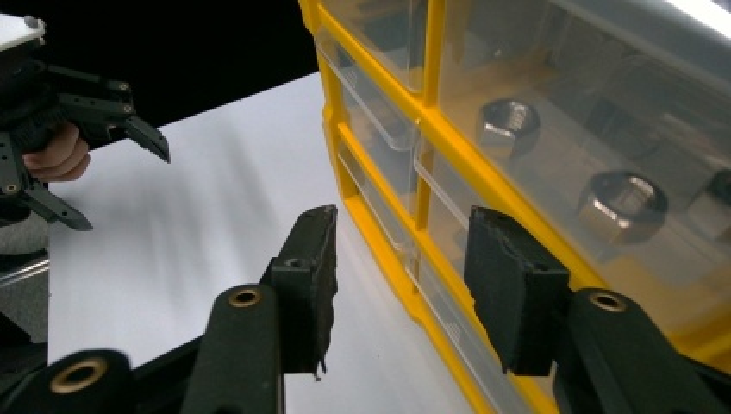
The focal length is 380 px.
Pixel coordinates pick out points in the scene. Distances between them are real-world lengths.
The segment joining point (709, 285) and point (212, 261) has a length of 14.8in.
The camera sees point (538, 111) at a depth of 4.5in.
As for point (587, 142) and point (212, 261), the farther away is point (212, 261).
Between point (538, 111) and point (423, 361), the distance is 9.6in.
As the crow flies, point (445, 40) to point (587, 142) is 2.5in.
